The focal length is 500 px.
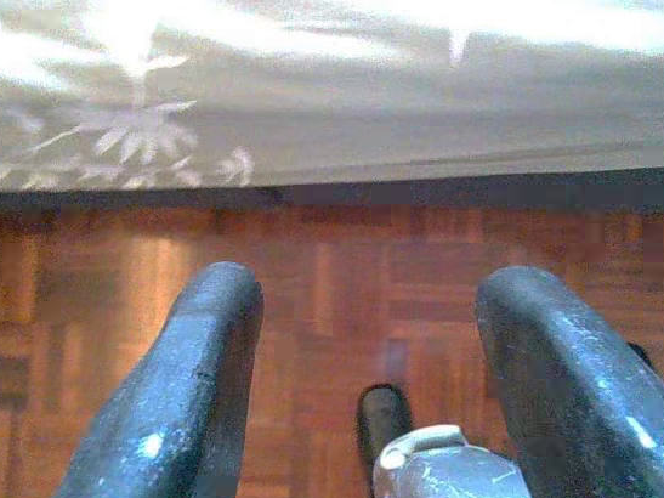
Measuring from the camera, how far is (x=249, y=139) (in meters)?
0.347

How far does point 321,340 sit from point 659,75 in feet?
1.623

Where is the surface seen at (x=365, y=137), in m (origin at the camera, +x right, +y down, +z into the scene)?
(0.022, -0.075, 0.337)

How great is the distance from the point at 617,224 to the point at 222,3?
22.87 inches

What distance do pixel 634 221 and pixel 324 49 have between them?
1.794 ft

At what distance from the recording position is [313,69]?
0.920 ft

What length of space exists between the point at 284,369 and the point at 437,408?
0.693 feet

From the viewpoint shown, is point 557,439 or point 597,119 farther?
point 597,119

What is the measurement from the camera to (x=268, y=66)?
28.1 cm

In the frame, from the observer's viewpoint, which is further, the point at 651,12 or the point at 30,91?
the point at 30,91

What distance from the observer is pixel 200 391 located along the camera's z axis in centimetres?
6.2

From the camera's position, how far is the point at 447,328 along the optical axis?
2.122 ft

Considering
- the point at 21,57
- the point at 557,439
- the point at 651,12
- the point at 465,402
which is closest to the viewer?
the point at 557,439

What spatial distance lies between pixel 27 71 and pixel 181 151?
10.7 cm

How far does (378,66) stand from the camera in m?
0.276

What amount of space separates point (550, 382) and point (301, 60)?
0.245 meters

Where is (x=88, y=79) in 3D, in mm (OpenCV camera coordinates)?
(-146, -101, 293)

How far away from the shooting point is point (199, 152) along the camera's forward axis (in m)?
0.369

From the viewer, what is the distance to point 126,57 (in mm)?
283

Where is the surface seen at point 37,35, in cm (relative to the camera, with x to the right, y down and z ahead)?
(-16.8, -12.1, 28.0)

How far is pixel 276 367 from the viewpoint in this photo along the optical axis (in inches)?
26.23

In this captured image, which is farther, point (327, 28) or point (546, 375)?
point (327, 28)

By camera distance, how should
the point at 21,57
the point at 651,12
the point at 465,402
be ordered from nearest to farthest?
the point at 651,12 → the point at 21,57 → the point at 465,402
